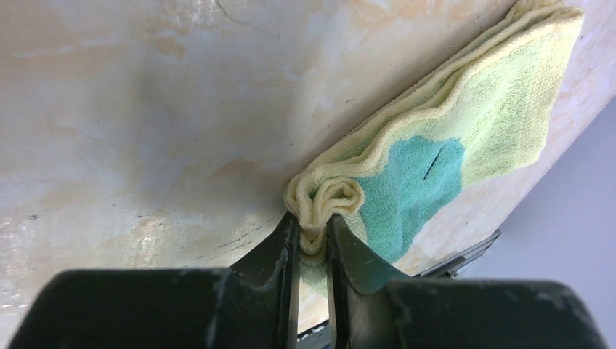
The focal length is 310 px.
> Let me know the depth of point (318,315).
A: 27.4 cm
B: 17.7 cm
A
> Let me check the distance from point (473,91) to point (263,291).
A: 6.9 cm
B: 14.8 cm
B
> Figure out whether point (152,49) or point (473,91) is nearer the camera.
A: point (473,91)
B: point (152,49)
B
